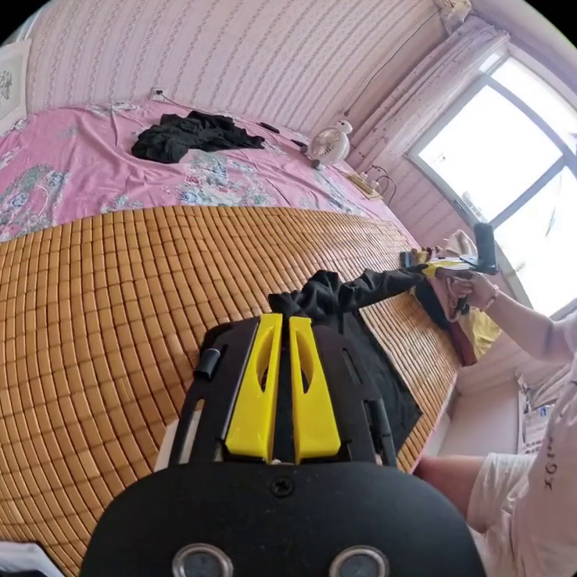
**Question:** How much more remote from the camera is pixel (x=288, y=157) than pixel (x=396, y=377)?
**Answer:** 578 mm

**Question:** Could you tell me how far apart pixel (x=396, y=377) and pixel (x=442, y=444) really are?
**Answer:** 1714 mm

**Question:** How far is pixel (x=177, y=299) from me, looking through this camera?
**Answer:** 393 mm

